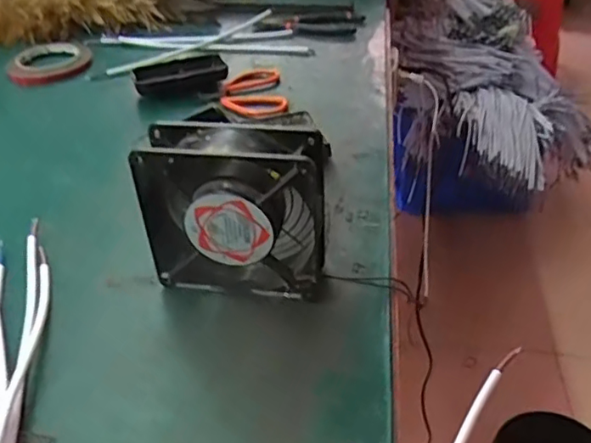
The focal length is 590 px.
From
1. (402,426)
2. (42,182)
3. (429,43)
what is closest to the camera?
(42,182)

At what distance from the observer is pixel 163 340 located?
15.97 inches

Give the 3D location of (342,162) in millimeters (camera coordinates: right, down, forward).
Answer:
(46, -58, 572)

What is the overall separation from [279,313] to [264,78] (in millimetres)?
392

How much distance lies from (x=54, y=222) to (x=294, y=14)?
525mm

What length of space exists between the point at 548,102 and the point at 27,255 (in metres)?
1.30

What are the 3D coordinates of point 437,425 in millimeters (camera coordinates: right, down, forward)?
(298, 428, 1230)

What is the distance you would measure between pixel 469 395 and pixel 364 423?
96.3cm

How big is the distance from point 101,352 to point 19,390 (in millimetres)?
54

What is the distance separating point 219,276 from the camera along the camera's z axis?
0.44m

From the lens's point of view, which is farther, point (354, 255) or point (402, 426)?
point (402, 426)

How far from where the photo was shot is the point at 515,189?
4.300 ft

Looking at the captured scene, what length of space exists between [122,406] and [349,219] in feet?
0.77

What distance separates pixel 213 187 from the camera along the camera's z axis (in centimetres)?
38.1

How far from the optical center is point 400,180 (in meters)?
1.48

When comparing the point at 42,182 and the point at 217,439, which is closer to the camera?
the point at 217,439

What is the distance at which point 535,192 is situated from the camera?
1413mm

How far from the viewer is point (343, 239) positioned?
47.7 centimetres

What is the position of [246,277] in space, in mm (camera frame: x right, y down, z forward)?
(-36, 41, 436)

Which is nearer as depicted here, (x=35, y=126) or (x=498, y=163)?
(x=35, y=126)

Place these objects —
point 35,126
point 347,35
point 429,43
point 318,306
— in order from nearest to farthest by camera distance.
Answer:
1. point 318,306
2. point 35,126
3. point 347,35
4. point 429,43

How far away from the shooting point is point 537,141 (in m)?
1.37

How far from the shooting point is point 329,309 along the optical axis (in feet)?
1.38
